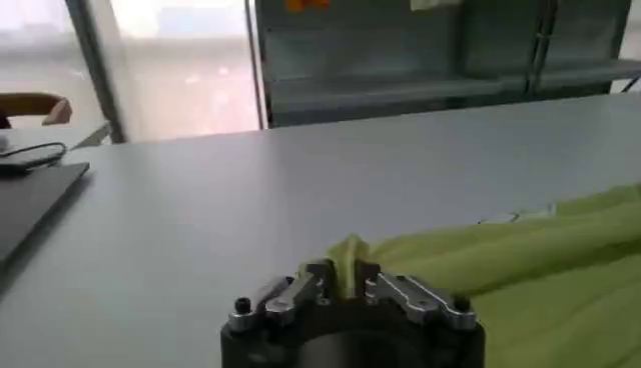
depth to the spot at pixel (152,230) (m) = 0.302
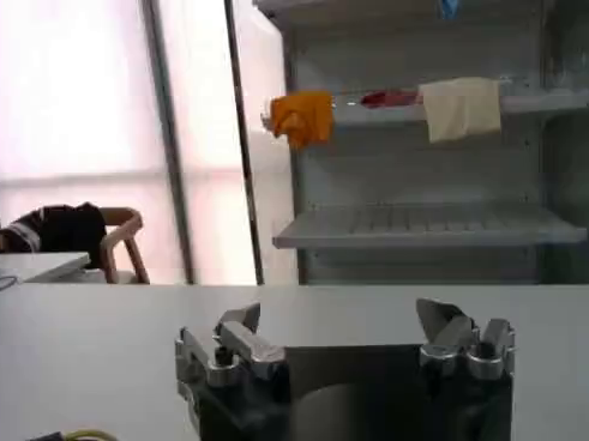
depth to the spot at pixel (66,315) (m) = 0.668
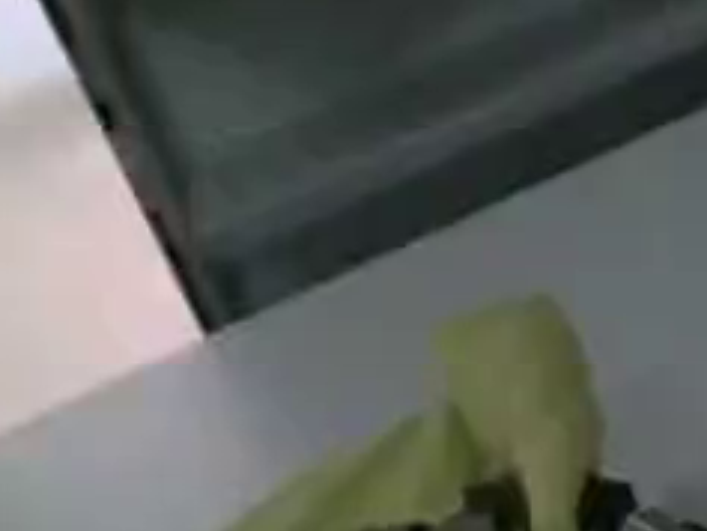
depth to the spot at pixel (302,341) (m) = 0.547
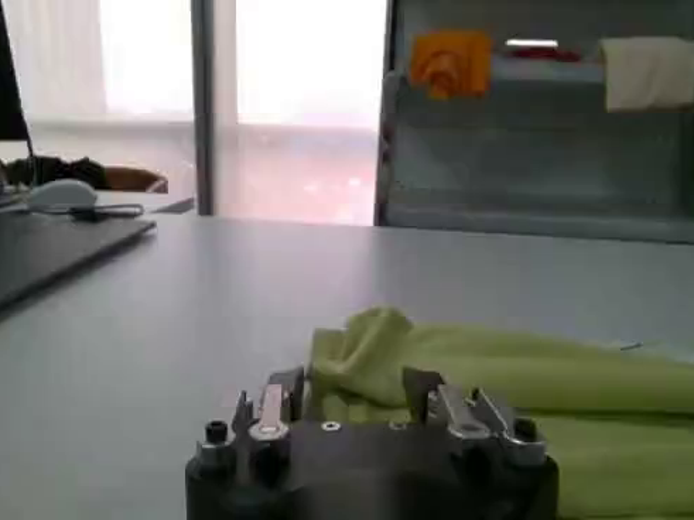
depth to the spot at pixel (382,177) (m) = 1.082
